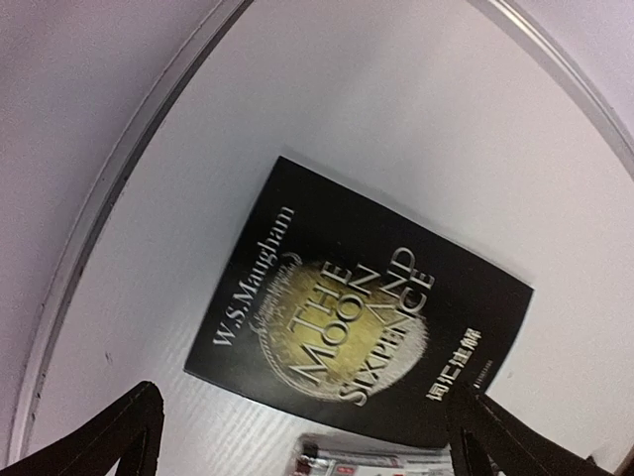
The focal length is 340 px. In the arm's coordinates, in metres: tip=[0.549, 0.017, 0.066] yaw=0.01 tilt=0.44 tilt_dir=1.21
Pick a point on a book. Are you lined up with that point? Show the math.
Book: at (347, 319)
Where the gripper would land: (288, 339)
Error right in the image ≈ 0.027 m
Error up in the image ≈ 0.009 m
Image right, in the arm's axes = (cos(yaw), sin(yaw)) = (cos(0.01), sin(0.01)) = (1.000, 0.010)
Image up, in the arm's axes = (-sin(yaw), cos(yaw)) = (-0.010, 1.000)
Move = error right × image right + error up × image up = 0.027 × (1.000, 0.010) + 0.009 × (-0.010, 1.000) = (0.027, 0.009) m
New position = tip + move = (0.549, 0.017) + (0.027, 0.009) = (0.576, 0.026) m
Distance to move = √(0.027² + 0.009²) = 0.028 m
Lined up (within 0.02 m)? 0.028 ≥ 0.02, so no
